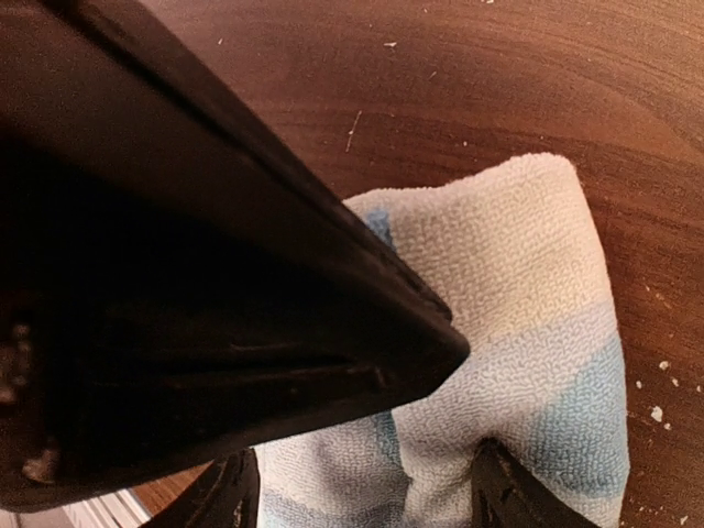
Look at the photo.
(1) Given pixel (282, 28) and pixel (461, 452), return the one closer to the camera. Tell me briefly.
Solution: That's pixel (461, 452).
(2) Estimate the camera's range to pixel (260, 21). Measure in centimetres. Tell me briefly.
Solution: Depth: 18.3 cm.
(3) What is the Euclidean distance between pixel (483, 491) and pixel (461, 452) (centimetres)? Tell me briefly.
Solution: I get 1.5 cm.
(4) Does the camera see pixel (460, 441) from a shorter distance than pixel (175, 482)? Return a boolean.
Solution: true
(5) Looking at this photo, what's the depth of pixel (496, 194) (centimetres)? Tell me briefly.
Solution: I'd estimate 7.2 cm.
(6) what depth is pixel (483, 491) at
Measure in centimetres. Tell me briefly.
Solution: That's 8.2 cm.
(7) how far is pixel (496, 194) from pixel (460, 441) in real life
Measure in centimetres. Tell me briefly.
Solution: It comes to 5.7 cm.
